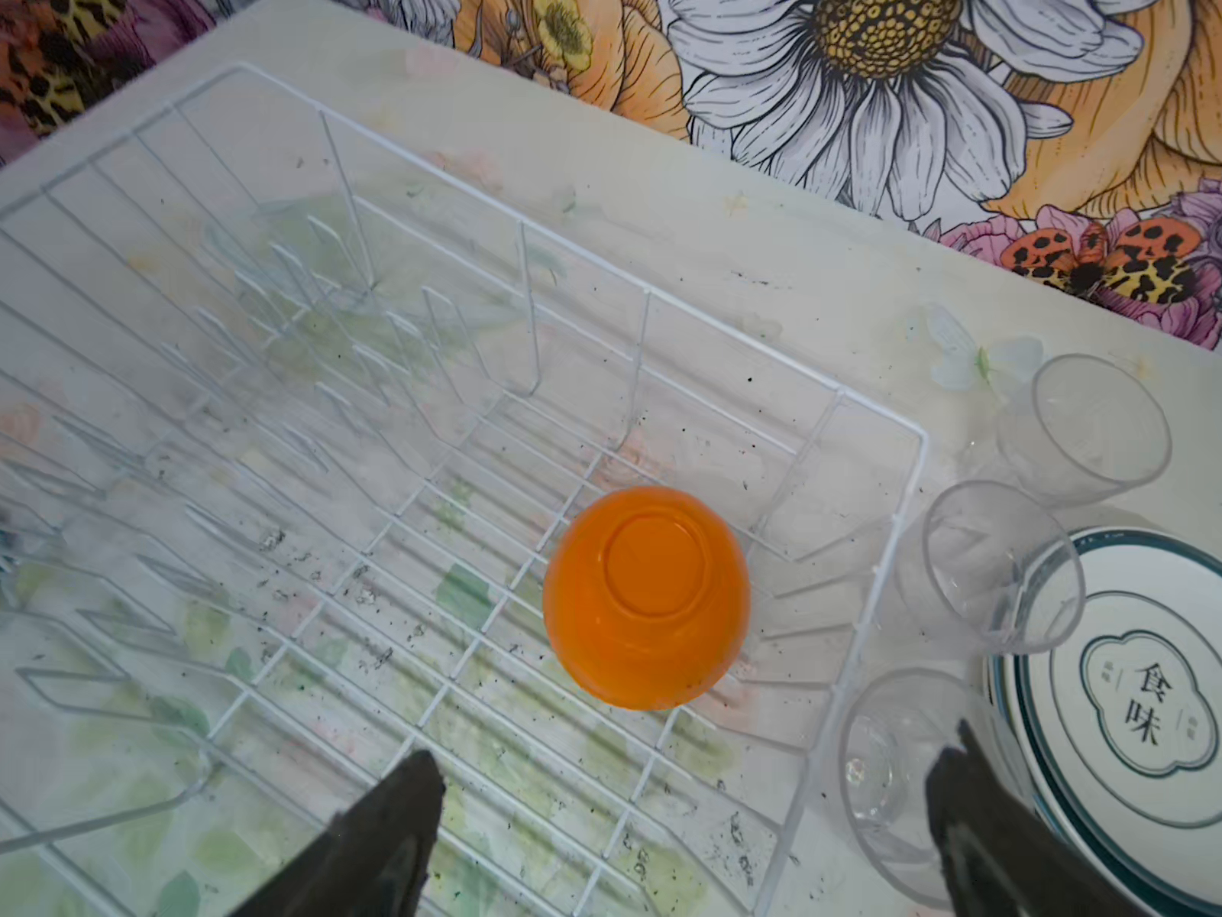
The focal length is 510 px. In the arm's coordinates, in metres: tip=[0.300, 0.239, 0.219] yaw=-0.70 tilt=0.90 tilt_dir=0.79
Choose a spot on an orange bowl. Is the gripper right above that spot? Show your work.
Orange bowl: at (647, 595)
Where the gripper would land: (644, 750)
Gap right in the image: about -0.002 m
Gap up in the image: about 0.063 m
Image right, in the arm's axes = (cos(yaw), sin(yaw)) = (cos(-0.70), sin(-0.70)) = (0.765, -0.644)
Image up, in the arm's axes = (-sin(yaw), cos(yaw)) = (0.644, 0.765)
Move = gap right * image right + gap up * image up = -0.002 * (0.765, -0.644) + 0.063 * (0.644, 0.765) = (0.039, 0.049) m
New position = tip + move = (0.300, 0.239) + (0.039, 0.049) = (0.339, 0.288) m
Distance to move = sqrt(0.039^2 + 0.049^2) = 0.063 m
Lined up (within 0.02 m)? 0.063 >= 0.02, so no
